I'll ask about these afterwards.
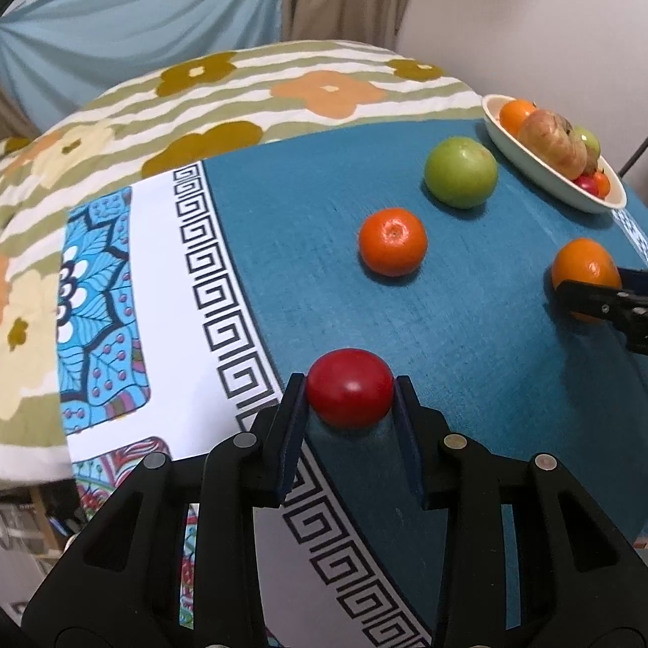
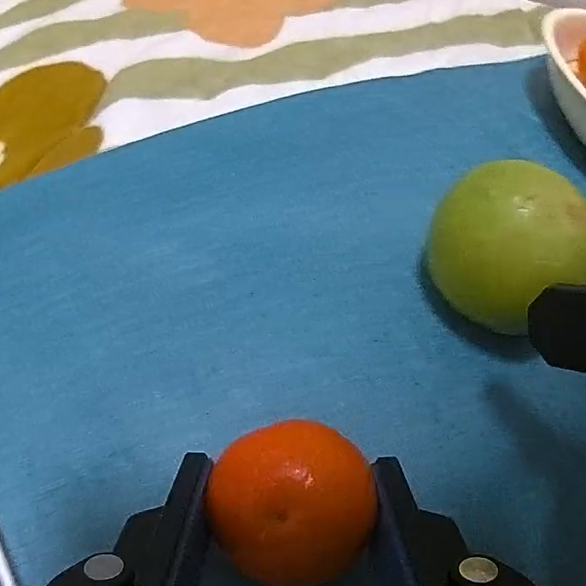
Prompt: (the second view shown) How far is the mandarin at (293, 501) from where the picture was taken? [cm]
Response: 9.6 centimeters

